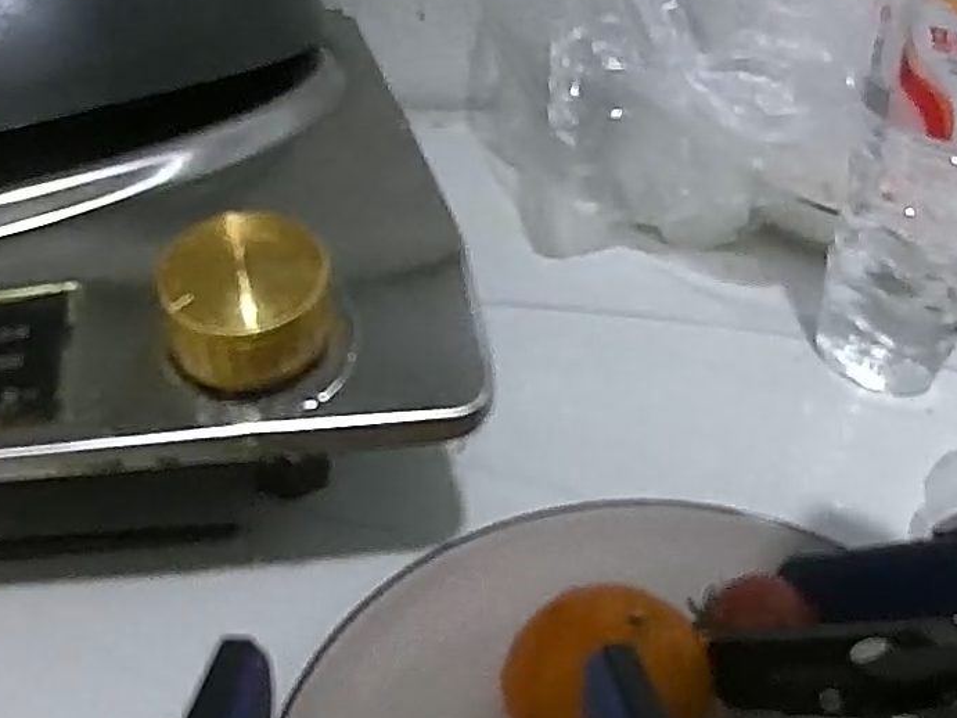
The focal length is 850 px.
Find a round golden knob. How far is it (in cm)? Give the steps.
Location: (249, 301)
Opposite edges: (161, 320), (332, 286)
Size in the image = √((332 − 161)² + (320 − 286)²) = 174 px
Actual size ≈ 3.8 cm
Distance = focal length × actual size ÷ size in the image = 850 × 3.8 ÷ 174 = 18.6 cm
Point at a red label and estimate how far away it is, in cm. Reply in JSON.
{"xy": [939, 114], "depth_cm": 24.2}
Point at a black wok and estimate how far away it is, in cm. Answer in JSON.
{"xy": [39, 3], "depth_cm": 25.2}
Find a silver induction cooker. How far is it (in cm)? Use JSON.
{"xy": [94, 363], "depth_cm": 19.4}
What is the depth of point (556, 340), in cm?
33.6
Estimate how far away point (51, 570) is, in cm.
23.5
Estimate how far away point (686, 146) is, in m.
0.346
